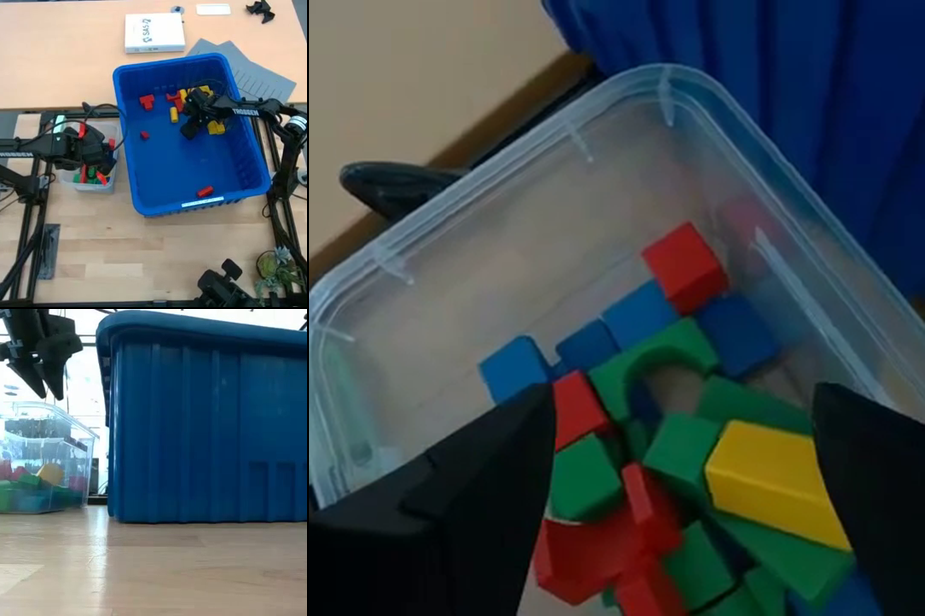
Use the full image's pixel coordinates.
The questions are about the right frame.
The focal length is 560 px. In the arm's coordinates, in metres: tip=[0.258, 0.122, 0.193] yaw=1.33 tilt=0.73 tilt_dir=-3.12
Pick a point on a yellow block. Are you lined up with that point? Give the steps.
Yellow block: pixel (776, 484)
Where the gripper would land if it went straight down: (737, 464)
Error right in the image ≈ 0.014 m
Error up in the image ≈ -0.008 m
Image right, in the arm's axes = (cos(yaw), sin(yaw)) = (cos(1.33), sin(1.33)) = (0.238, 0.971)
Image up, in the arm's axes = (-sin(yaw), cos(yaw)) = (-0.971, 0.238)
Move = error right × image right + error up × image up = 0.014 × (0.238, 0.971) + (-0.008) × (-0.971, 0.238) = (0.011, 0.012) m
Goal = tip + move = (0.258, 0.122) + (0.011, 0.012) = (0.269, 0.134) m
Distance to move = √(0.011² + 0.012²) = 0.016 m
Lined up (within 0.02 m)? 0.016 < 0.02, so yes
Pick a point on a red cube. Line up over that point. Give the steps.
Red cube: pixel (686, 266)
Where the gripper would land if it went straight down: (737, 464)
Error right in the image ≈ -0.020 m
Error up in the image ≈ 0.096 m
Image right, in the arm's axes = (cos(yaw), sin(yaw)) = (cos(1.33), sin(1.33)) = (0.238, 0.971)
Image up, in the arm's axes = (-sin(yaw), cos(yaw)) = (-0.971, 0.238)
Move = error right × image right + error up × image up = -0.020 × (0.238, 0.971) + 0.096 × (-0.971, 0.238) = (-0.098, 0.003) m
Goal = tip + move = (0.258, 0.122) + (-0.098, 0.003) = (0.160, 0.125) m
Distance to move = √((-0.098)² + 0.003²) = 0.098 m
Lined up before the move (within 0.02 m)? 0.098 ≥ 0.02, so no
